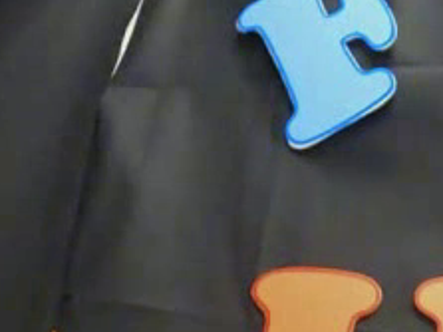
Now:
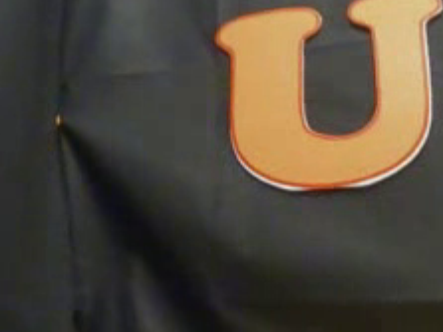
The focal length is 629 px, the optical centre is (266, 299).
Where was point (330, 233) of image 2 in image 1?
out of view
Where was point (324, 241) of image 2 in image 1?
out of view
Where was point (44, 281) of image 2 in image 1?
out of view
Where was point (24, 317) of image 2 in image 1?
out of view
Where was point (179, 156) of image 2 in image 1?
out of view
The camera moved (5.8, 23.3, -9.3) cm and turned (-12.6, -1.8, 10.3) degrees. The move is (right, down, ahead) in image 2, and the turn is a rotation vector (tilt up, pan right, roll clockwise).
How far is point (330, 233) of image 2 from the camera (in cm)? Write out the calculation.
In image 1: out of view, so can't triangulate
Depth ≈ 76.1 cm
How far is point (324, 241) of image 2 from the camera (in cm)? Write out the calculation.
In image 1: out of view, so can't triangulate
Depth ≈ 76.3 cm
